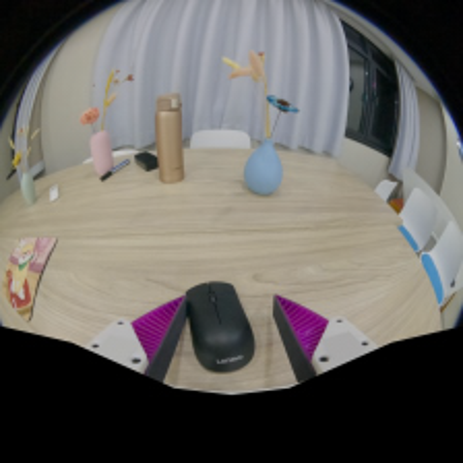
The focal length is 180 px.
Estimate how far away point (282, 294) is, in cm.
21.6
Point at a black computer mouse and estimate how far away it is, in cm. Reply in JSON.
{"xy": [222, 335], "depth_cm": 12.3}
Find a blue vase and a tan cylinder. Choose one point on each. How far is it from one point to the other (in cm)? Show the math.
Blue vase: pixel (263, 170), depth ≈ 35.1 cm
Tan cylinder: pixel (170, 145), depth ≈ 35.4 cm
Offset across the image ≈ 21.1 cm
Depth offset = 35.4 − 35.1 = 0.3 cm
Straight-line distance = √(offset across the image² + depth offset²) = √(21.1² + 0.3²) = 21.1 cm
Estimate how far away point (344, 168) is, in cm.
72.3
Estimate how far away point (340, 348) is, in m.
0.063
